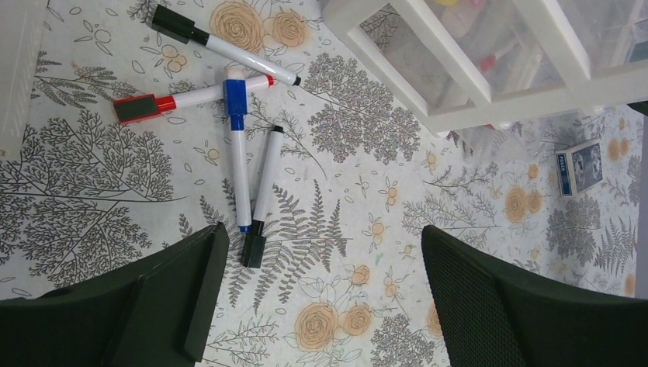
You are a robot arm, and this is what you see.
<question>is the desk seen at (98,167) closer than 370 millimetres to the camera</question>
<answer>Yep.</answer>
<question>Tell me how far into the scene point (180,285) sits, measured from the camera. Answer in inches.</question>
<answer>Around 4.0 inches.</answer>
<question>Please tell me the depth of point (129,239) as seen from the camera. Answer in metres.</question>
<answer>Around 0.209 metres.</answer>
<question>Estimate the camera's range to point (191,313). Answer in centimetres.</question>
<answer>Around 10.8 centimetres.</answer>
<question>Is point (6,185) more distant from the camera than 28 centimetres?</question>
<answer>Nope.</answer>
